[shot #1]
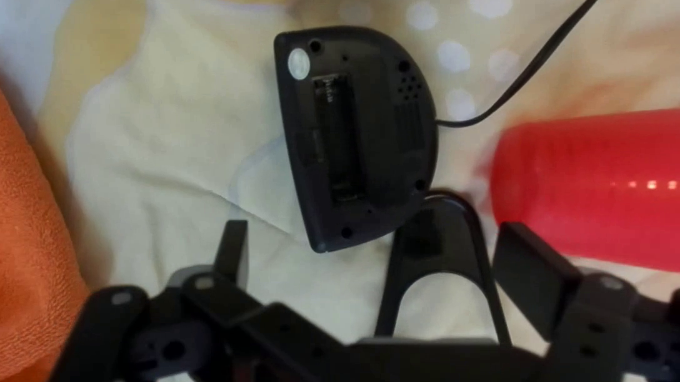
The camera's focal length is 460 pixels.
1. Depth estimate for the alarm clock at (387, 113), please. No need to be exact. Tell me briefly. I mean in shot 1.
0.20 m, roughly.
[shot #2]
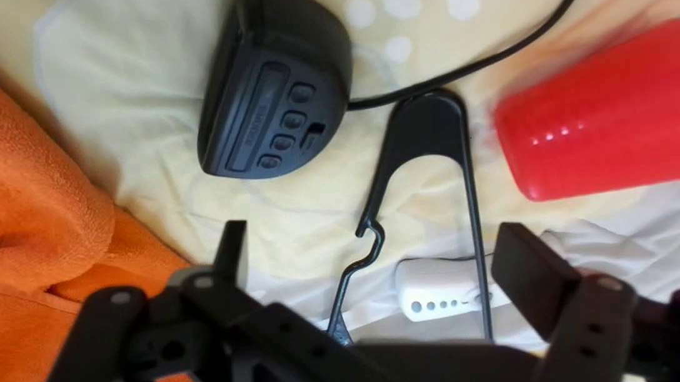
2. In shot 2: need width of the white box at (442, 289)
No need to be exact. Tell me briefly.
Roughly 0.06 m.
